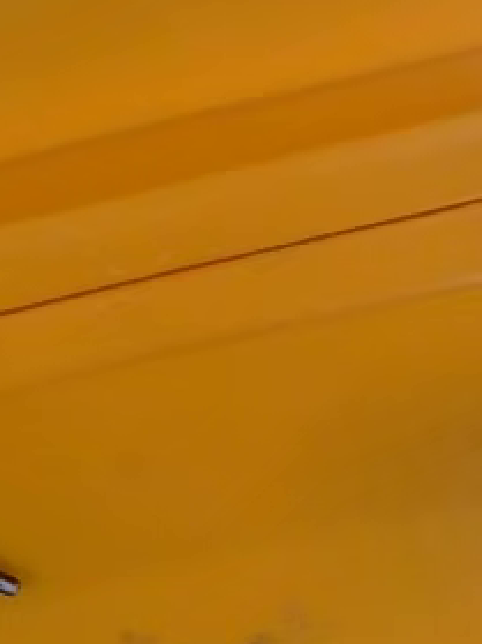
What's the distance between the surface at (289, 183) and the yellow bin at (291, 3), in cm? 7.1 centimetres
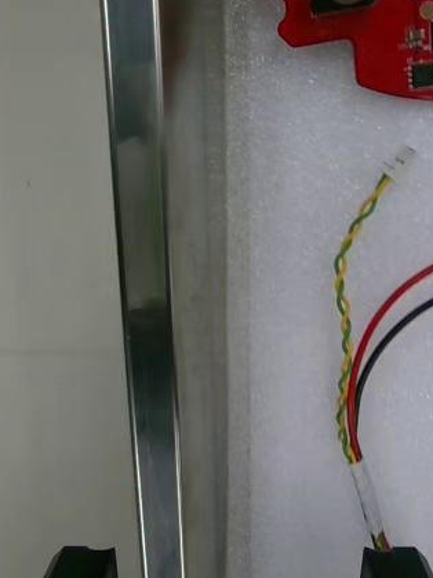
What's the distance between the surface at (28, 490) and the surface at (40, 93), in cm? 12.3 centimetres
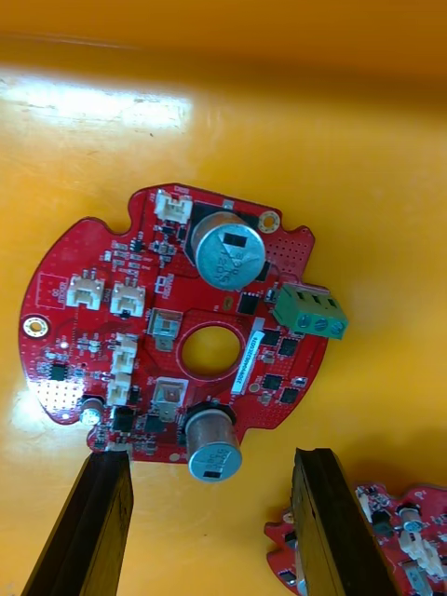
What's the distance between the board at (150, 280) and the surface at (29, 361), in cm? 4.3 centimetres
